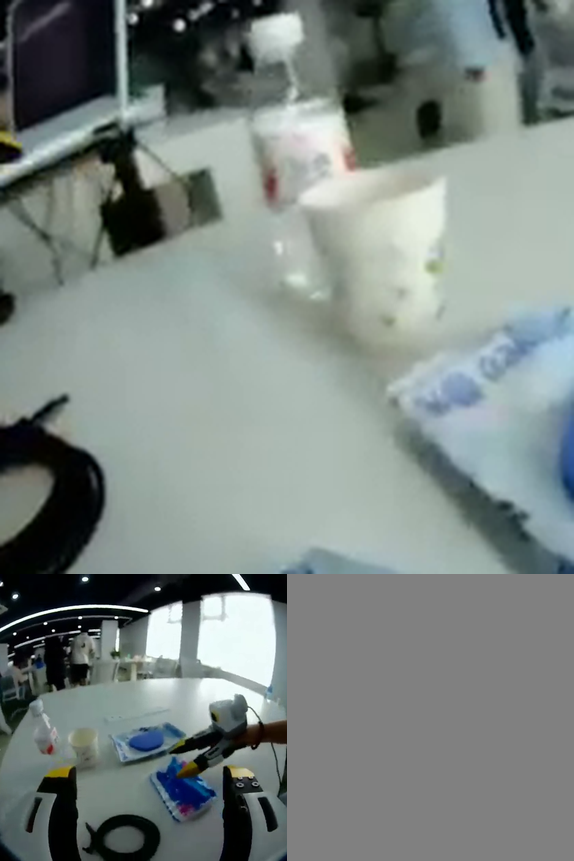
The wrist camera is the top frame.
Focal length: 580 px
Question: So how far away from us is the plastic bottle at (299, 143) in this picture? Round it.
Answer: 32 centimeters

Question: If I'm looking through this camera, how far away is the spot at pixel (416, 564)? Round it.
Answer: 16 centimeters

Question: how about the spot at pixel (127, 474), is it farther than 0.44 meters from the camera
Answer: No

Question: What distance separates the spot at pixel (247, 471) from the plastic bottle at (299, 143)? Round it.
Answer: 19 centimeters

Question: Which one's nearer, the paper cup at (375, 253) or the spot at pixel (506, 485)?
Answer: The spot at pixel (506, 485)

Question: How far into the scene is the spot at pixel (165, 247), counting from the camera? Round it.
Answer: 58 centimeters

